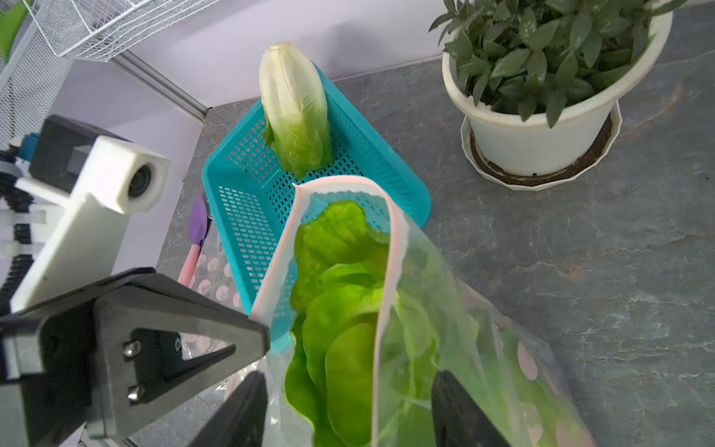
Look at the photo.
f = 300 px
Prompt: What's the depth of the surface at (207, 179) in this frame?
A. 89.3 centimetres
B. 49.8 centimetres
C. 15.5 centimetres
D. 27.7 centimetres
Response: B

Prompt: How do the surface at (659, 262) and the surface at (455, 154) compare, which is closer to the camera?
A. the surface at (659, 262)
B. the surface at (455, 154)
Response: A

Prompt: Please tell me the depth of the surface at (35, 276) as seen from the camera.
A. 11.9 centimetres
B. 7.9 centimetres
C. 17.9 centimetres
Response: A

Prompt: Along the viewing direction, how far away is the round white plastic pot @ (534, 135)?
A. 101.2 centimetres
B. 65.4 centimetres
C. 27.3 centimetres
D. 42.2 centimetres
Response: C

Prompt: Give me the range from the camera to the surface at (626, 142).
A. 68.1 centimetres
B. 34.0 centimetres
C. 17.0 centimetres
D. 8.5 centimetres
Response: B

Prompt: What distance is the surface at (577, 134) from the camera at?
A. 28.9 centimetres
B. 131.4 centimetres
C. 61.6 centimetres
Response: A

